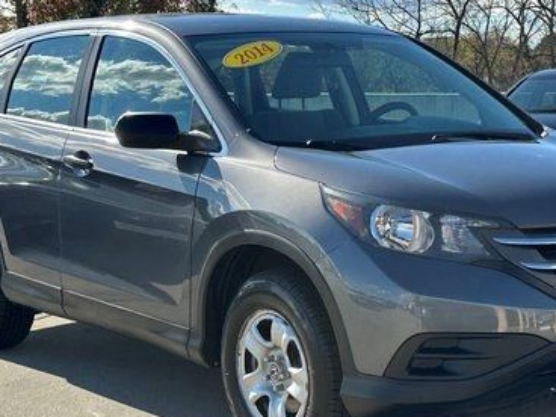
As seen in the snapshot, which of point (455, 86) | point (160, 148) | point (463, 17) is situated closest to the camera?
point (160, 148)

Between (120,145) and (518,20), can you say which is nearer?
(120,145)

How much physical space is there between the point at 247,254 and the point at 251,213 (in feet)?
0.79

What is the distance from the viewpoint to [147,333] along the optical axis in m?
4.35

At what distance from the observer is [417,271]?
10.8ft

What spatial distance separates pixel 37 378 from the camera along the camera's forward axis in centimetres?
521

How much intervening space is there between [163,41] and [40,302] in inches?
58.4

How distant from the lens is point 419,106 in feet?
15.0

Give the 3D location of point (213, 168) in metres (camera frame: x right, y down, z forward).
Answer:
(-0.25, -0.16, 4.00)

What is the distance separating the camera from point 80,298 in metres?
4.74

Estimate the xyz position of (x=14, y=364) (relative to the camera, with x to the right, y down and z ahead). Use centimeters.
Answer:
(-141, 84, 548)

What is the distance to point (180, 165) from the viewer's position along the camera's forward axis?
13.6 feet

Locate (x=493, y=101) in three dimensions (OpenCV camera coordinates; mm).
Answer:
(1076, -533, 4941)

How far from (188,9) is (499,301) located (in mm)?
23340

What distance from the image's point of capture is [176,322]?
420cm

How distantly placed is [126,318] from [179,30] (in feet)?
4.28

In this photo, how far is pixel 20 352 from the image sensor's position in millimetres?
5712

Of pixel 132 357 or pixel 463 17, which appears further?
pixel 463 17

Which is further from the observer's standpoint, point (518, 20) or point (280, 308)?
point (518, 20)

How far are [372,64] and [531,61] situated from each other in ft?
69.1

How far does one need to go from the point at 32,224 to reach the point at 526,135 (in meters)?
2.44

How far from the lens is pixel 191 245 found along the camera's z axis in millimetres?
4047

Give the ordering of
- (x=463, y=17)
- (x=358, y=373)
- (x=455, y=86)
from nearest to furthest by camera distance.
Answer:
1. (x=358, y=373)
2. (x=455, y=86)
3. (x=463, y=17)
